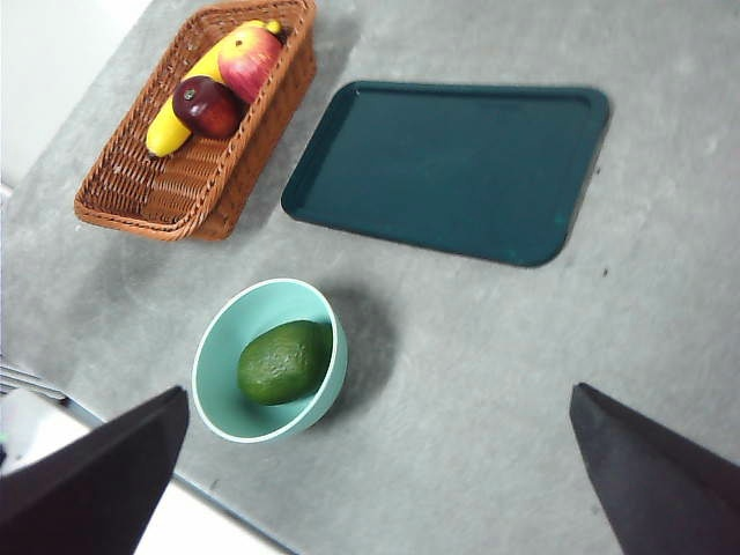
(1) Where in the image do you see an avocado, and how far from the camera (in centimetres)?
Solution: (283, 362), 37 cm
(2) Quick sanity check: the spot at pixel (664, 68) more than 90 cm out from the camera? Reply YES or NO.
Solution: NO
(3) Give me the range from the camera to the spot at pixel (254, 172). A rough figure will do.
Solution: 53 cm
(4) How far does the camera sit from the green bowl? A rough figure will do.
Solution: 38 cm
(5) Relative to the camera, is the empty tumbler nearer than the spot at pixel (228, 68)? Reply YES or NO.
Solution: Not visible
(6) camera to the table at (486, 370) distance pls
A rough figure will do.
Solution: 36 cm
